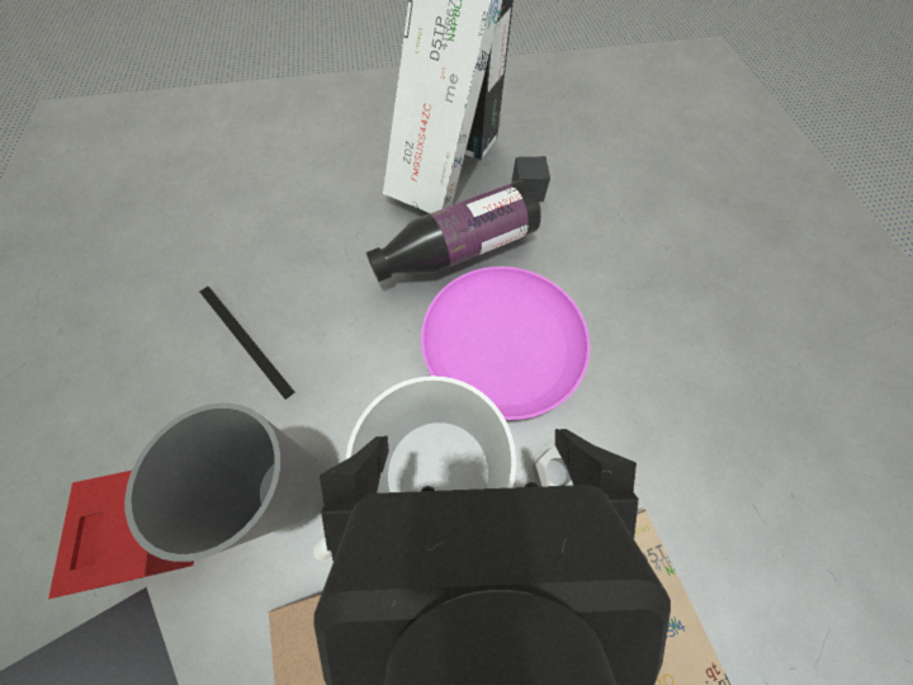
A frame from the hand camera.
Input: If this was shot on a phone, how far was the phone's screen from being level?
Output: 25 degrees
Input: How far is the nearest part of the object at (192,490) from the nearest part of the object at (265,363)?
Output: 4.6 centimetres
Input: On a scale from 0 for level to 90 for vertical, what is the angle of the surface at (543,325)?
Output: 0 degrees
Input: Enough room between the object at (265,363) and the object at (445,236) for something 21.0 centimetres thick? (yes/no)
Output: No
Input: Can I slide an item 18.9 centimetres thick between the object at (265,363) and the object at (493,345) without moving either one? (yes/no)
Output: No
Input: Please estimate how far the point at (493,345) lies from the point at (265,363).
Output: 20.9 centimetres
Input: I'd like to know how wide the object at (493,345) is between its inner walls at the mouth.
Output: 14.5 centimetres
